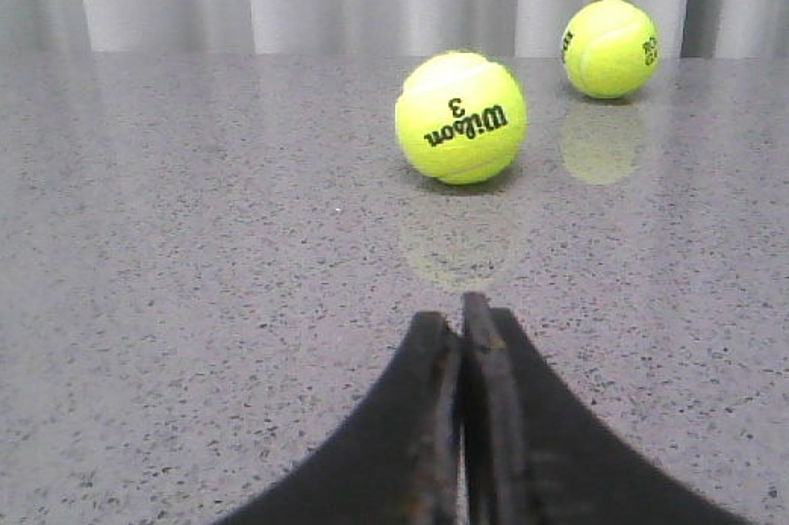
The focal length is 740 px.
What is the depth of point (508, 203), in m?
0.363
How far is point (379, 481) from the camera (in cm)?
6.8
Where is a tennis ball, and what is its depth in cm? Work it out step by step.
Position in the image: (611, 49)
Edges: (610, 0), (610, 97)
Size in the image = 97 − 0 = 97 px
True size ≈ 6.2 cm
Depth = focal length × true size / size in the image = 740 × 6.2 / 97 = 47.3 cm
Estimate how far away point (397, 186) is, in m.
0.380
